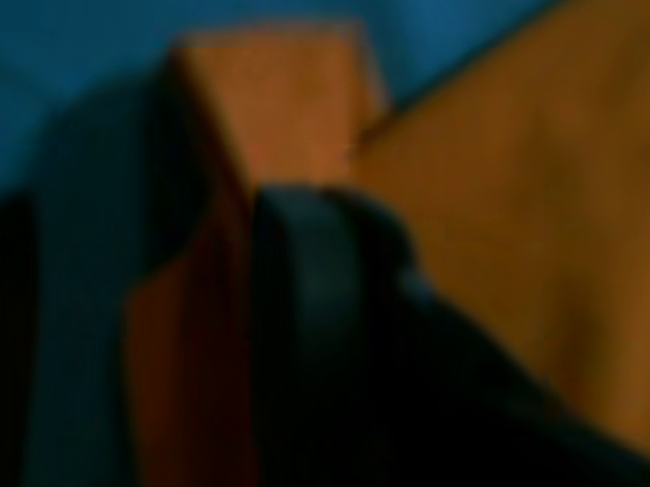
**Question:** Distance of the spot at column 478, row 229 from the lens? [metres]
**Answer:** The camera sees the spot at column 478, row 229 at a depth of 0.176 metres.

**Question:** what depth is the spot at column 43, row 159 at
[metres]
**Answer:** The spot at column 43, row 159 sits 0.165 metres from the camera.

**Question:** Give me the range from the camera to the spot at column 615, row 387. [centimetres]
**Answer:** Relative to the camera, the spot at column 615, row 387 sits at a depth of 16.9 centimetres.

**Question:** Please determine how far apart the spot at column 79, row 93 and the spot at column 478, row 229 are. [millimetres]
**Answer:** The distance from the spot at column 79, row 93 to the spot at column 478, row 229 is 86 millimetres.

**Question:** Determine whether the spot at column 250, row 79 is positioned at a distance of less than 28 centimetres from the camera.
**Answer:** yes

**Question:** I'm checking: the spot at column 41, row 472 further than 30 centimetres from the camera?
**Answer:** no

